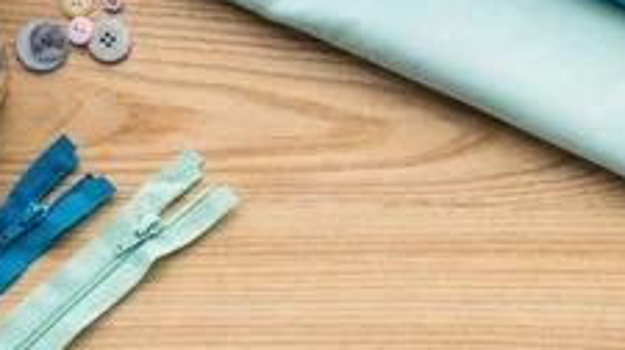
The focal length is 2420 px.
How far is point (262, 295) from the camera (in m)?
1.13
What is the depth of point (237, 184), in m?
1.13
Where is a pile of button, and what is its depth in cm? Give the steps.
Position in the image: (76, 29)
Endpoints: (18, 48), (126, 4)
Span in pixels = sqrt((126 - 18)**2 + (48 - 4)**2) = 117 px
Physical span ~ 5.5 cm
Depth = focal length * physical span / span in pixels = 2420 * 5.5 / 117 = 113.8 cm
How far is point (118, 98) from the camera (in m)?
1.14
